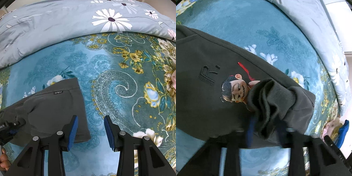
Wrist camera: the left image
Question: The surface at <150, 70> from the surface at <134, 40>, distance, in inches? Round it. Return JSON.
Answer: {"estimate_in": 6}

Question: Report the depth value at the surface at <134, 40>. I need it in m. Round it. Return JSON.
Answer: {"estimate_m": 0.28}

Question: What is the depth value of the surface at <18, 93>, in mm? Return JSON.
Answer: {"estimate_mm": 301}

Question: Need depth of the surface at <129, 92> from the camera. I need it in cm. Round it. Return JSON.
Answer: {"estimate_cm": 23}

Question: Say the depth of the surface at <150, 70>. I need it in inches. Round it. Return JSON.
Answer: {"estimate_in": 9}

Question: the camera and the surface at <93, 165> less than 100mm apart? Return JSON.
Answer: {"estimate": false}

